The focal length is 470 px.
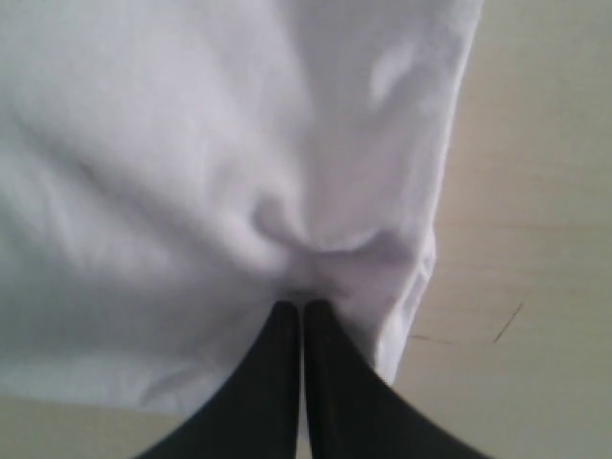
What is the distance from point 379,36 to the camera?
0.101m

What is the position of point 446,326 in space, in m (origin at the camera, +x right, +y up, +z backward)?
(0.039, -0.027, -0.134)

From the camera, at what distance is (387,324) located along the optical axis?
123 mm

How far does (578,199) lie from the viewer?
123mm

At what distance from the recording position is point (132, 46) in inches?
3.83

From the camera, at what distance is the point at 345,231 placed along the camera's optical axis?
0.366ft

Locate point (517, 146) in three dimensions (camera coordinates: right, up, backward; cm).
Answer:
(5.2, 2.1, -11.8)

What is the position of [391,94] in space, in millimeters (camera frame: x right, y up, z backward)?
(19, 30, -103)

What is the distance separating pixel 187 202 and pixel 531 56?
0.284 ft

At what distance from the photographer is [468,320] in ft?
0.439

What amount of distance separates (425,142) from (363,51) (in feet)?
0.078

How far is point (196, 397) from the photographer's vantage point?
5.23 inches

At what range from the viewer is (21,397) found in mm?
135

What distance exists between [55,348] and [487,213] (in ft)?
0.389

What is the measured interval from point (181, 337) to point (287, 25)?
0.082 metres

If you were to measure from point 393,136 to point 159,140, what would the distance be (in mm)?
51

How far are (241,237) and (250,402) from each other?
4.4 centimetres

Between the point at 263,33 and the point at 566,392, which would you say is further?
the point at 566,392

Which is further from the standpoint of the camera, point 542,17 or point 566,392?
point 566,392

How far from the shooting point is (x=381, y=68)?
0.102 m

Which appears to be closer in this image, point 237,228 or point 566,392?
point 237,228
